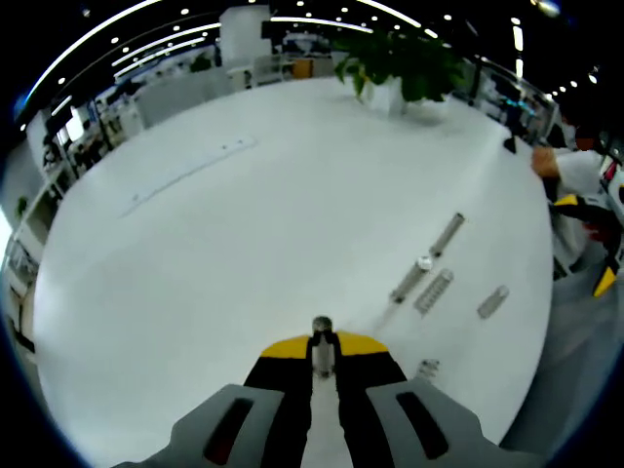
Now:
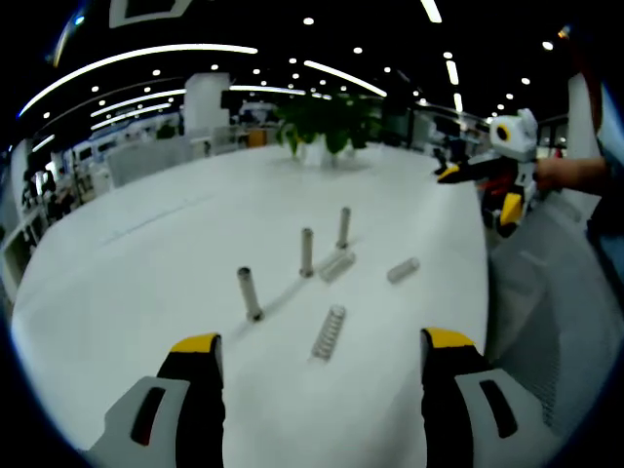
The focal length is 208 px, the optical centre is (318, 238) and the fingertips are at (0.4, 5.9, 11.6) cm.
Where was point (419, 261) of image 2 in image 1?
[508, 289]
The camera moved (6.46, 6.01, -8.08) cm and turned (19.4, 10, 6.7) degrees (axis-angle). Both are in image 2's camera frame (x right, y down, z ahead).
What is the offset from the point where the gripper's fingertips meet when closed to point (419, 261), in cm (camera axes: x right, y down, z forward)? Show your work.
Same point in image 1: (508, 289)
Lens distortion: significant, but it mostly cancels in the depth
Corrected for the turn = (508, 289) rotated by (-19.4, -10, -6.7) degrees = (476, 338)
Shift in y = 338 - 261 = 77 px
Pixels from centre = 338 - 238 = 100 px
Depth = (focal length × move down - pixels from centre × move ahead) / shift = (208 × 6.01 - 100 × (-8.08)) / 77 = (1250.08 - (-808)) / 77 = 2058.08 / 77 = 26.7 cm
Right of the camera ≈ 14.2 cm
Down from the camera ≈ 3.2 cm
Offset = (right, down, depth) - fingertips = (14.2, 3.2, 26.7) - (0.4, 5.9, 11.6) = (13.8, -2.7, 15.1) cm
Would the fingertips close on that exact spot? no
